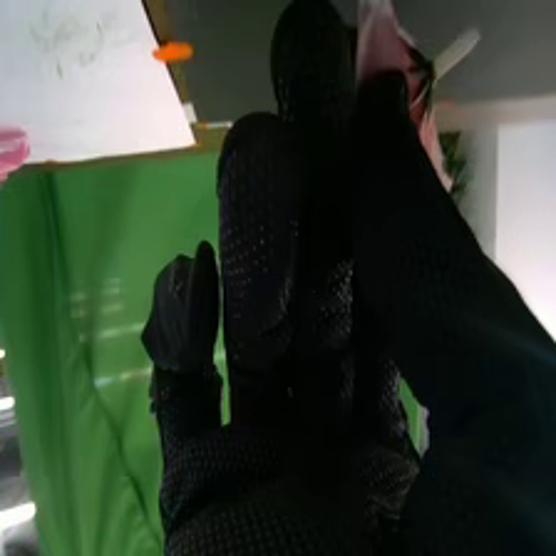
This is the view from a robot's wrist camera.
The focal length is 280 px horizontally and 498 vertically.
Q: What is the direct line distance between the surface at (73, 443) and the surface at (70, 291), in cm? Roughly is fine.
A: Looks like 35 cm.
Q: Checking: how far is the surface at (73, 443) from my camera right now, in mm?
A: Roughly 1122 mm from the viewpoint.
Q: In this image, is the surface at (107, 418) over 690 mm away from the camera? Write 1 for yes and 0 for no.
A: 1
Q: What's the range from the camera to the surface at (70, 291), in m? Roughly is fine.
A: That's 1.09 m.
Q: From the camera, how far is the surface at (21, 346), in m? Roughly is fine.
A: Looks like 1.04 m.
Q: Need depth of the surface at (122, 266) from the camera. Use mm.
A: About 1143 mm.
